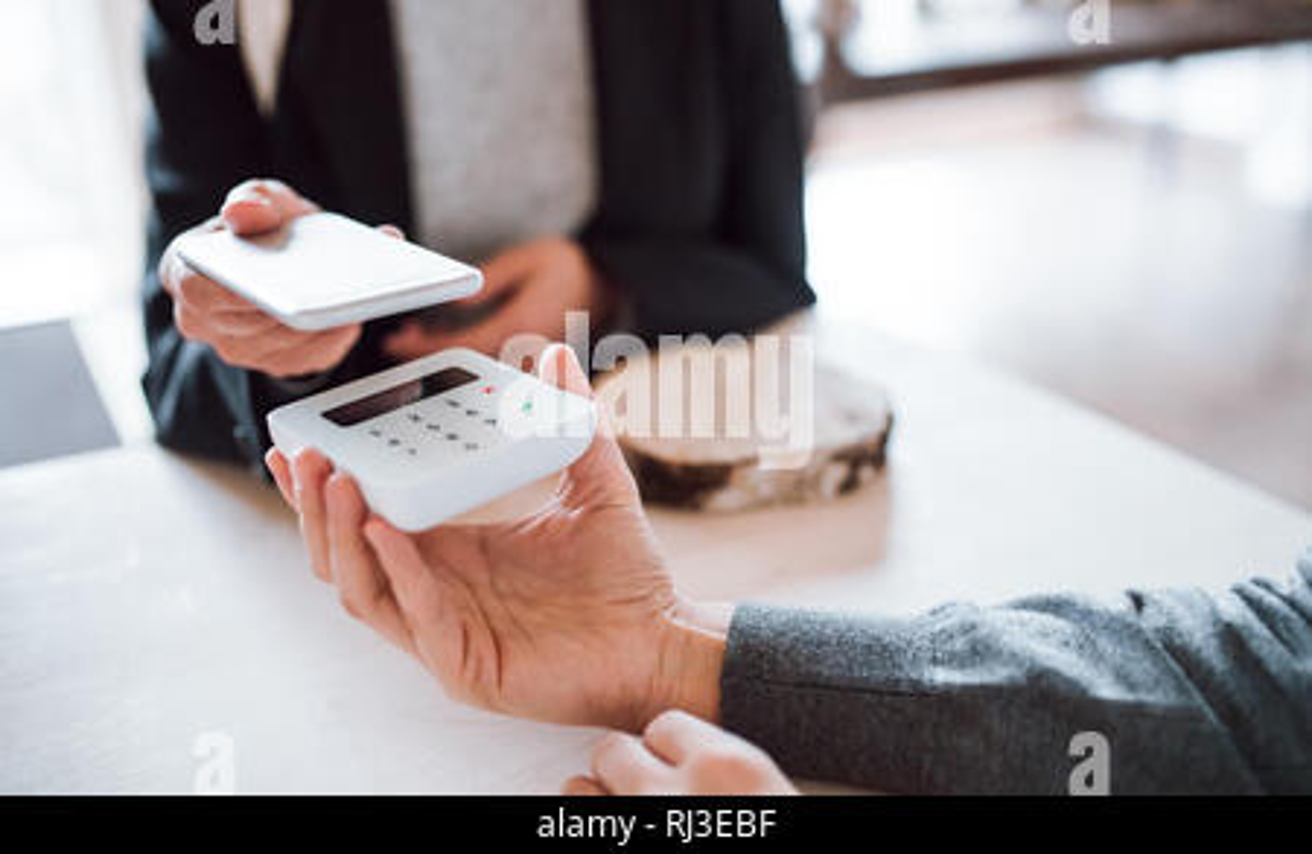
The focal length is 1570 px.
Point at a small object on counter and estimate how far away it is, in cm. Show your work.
Position in the image: (753, 459)
Edge pixels: (634, 470), (890, 432)
Size in the image = sqrt((890 - 634)**2 + (470 - 432)**2) = 259 px
Physical size ~ 12.0 cm
Distance from the camera = focal length * physical size / size in the image = 1570 * 12.0 / 259 = 72.7 cm
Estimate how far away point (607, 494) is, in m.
0.599
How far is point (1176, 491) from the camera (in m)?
0.741
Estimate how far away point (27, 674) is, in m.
0.622
